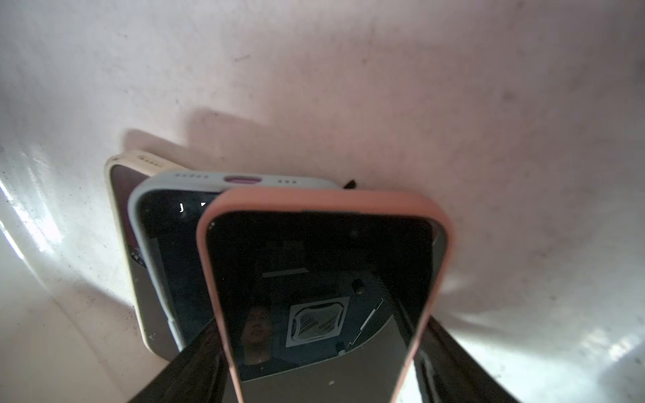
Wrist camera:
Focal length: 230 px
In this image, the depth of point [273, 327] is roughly 3 inches.
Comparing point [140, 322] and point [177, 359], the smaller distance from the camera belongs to point [177, 359].
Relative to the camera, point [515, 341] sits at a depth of 3 inches.
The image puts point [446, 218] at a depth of 3 inches.
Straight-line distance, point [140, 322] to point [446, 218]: 7 inches.
